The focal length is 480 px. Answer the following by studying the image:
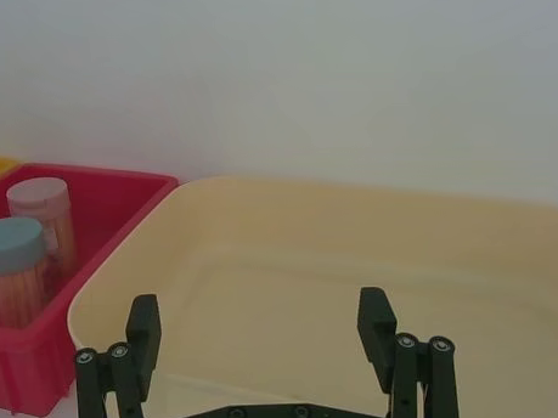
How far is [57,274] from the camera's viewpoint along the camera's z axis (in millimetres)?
404

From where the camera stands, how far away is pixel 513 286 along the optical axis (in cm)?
40.3

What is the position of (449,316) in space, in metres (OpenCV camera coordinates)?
(0.131, 0.083, 0.383)

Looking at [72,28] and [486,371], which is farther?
[72,28]

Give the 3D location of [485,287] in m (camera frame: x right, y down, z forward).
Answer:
(0.169, 0.064, 0.406)

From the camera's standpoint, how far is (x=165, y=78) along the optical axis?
0.431m

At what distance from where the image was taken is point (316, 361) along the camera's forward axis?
350 mm

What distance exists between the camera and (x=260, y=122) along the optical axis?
1.418ft

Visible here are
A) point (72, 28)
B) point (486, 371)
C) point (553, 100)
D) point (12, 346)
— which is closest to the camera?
point (12, 346)

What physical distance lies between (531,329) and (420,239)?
0.106m

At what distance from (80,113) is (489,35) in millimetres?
371

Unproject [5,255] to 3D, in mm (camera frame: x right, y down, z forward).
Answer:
(-185, 32, 308)

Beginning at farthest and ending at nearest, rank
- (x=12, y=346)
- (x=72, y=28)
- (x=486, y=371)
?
(x=72, y=28), (x=486, y=371), (x=12, y=346)

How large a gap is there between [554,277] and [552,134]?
11.4 cm

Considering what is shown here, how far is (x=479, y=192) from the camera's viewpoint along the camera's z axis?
0.411 metres

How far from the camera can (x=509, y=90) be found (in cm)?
37.9

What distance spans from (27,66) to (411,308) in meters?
0.423

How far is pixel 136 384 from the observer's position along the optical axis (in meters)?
0.136

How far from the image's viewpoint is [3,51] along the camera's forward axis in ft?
1.476

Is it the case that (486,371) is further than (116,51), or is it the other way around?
(116,51)

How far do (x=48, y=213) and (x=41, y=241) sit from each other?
0.209 feet

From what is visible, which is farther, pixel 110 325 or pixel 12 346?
pixel 110 325

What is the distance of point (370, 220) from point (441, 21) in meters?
0.171
